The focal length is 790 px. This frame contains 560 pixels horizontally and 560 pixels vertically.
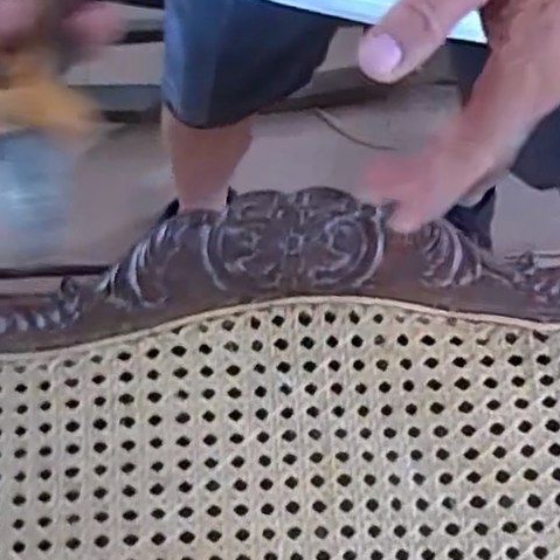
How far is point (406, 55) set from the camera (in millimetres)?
325

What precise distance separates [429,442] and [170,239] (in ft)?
0.621

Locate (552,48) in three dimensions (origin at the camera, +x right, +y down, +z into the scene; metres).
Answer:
(0.107, -0.090, 0.325)

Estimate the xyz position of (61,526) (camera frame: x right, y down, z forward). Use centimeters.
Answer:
(-11.7, 13.2, 40.9)

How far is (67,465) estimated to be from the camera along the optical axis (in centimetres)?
42.0

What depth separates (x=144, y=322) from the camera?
452 millimetres

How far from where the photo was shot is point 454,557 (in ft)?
1.327

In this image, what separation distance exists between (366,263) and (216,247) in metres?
0.088

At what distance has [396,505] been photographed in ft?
1.359

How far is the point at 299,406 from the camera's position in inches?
17.06

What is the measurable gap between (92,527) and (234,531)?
75 mm

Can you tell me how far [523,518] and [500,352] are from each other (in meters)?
0.090

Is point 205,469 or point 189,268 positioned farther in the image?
point 189,268

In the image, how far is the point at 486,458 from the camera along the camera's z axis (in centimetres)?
42.3

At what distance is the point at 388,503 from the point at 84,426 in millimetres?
171

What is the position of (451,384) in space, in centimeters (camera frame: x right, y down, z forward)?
(9.5, 5.8, 43.8)

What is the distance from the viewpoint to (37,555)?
0.403m

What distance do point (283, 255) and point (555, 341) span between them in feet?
0.528

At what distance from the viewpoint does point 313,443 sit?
0.426 meters
